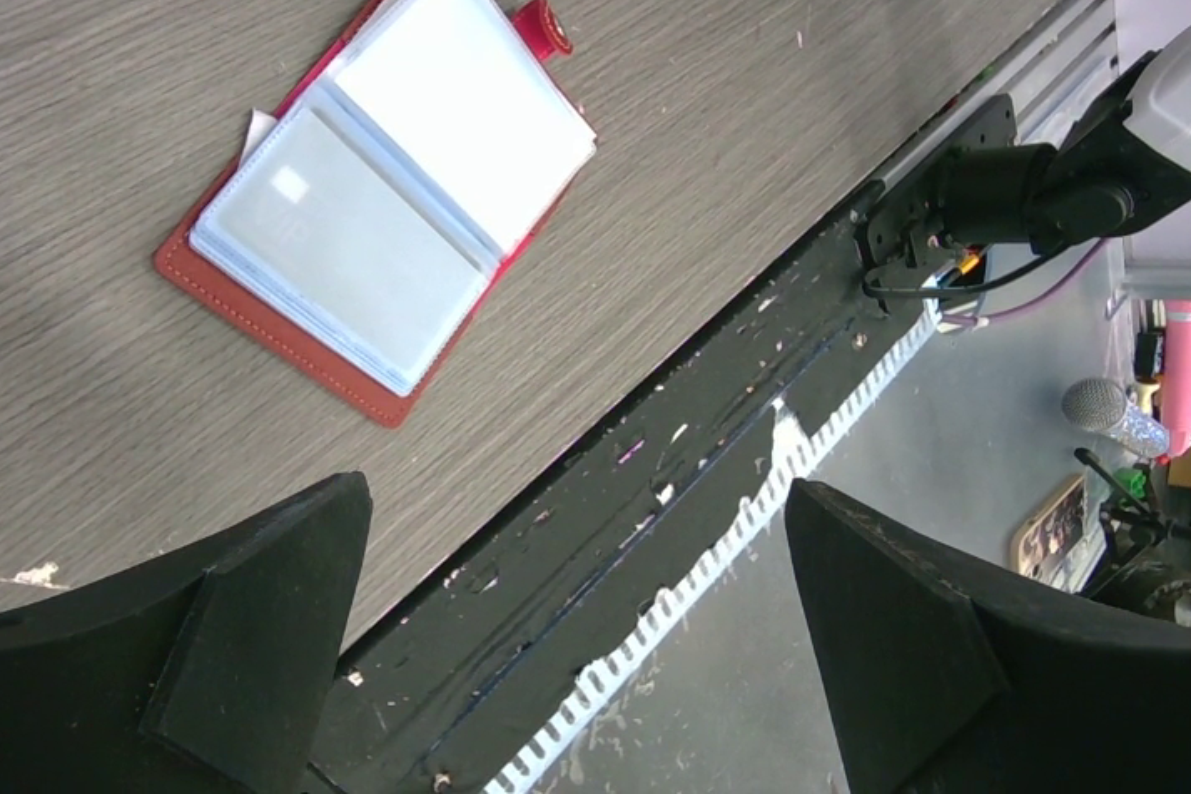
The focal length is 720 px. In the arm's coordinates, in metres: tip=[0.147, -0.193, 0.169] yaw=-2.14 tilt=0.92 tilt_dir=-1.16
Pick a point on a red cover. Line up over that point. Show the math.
Red cover: at (182, 266)
Where the gripper would land: (336, 394)
Gap right in the image ≈ -0.048 m
Gap up in the image ≈ 0.048 m
Image right, in the arm's axes = (cos(yaw), sin(yaw)) = (cos(-2.14), sin(-2.14)) = (-0.539, -0.842)
Image up, in the arm's axes = (-sin(yaw), cos(yaw)) = (0.842, -0.539)
Move = gap right × image right + gap up × image up = -0.048 × (-0.539, -0.842) + 0.048 × (0.842, -0.539) = (0.066, 0.015) m
Goal = tip + move = (0.147, -0.193) + (0.066, 0.015) = (0.213, -0.178) m
Distance to move = √(0.066² + 0.015²) = 0.068 m
Lined up to begin with (within 0.02 m)? 0.068 ≥ 0.02, so no
